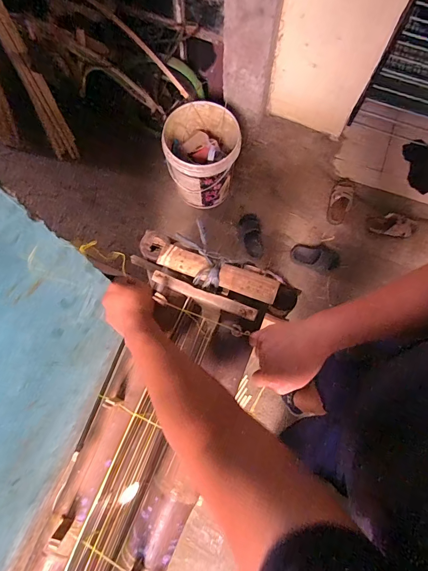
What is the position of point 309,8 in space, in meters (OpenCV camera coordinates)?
(0.347, -1.009, 1.205)

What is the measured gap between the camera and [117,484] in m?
0.544

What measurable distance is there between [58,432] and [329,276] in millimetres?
1277

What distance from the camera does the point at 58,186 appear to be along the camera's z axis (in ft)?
5.228

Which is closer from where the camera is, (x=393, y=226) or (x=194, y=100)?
(x=194, y=100)

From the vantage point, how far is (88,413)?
1.266 metres

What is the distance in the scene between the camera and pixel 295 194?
162.3 cm

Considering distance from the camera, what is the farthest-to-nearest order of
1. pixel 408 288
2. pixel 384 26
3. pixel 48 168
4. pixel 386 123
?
pixel 386 123
pixel 48 168
pixel 384 26
pixel 408 288

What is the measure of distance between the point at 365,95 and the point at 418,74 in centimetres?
23.1

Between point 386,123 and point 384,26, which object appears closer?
point 384,26

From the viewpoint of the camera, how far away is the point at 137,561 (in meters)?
0.482

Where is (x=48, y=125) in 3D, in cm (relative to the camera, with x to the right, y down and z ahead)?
(-78.8, -75.8, 157.1)

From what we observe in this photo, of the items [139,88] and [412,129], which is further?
[412,129]

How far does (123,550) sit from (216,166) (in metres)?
1.184

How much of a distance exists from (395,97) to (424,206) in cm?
56.8

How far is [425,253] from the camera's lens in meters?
1.500

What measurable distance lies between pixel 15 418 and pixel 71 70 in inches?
53.68

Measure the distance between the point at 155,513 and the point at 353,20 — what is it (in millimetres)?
1658

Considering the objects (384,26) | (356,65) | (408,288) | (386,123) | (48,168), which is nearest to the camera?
(408,288)

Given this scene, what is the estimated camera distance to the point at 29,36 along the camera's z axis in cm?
128.9

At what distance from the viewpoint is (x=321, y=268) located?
5.162 ft

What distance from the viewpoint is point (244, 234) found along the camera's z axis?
1551 millimetres

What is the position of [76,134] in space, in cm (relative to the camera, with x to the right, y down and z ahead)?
(-67.8, -74.5, 163.3)
